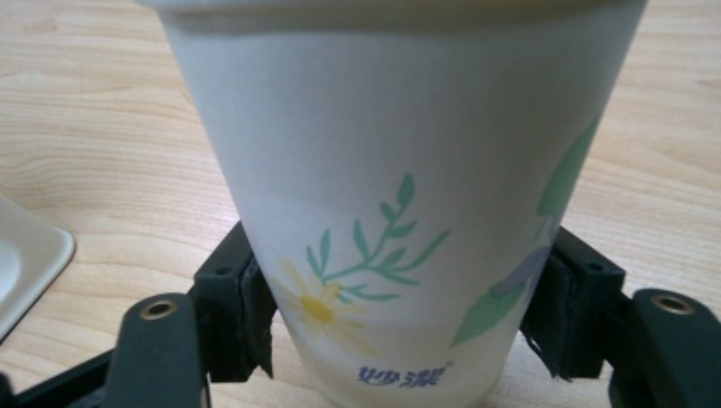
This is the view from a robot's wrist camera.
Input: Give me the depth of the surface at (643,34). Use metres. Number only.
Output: 0.221
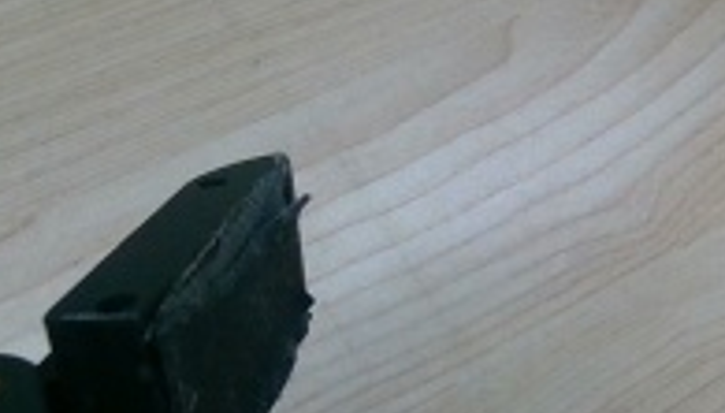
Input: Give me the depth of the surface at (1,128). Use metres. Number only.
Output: 0.220
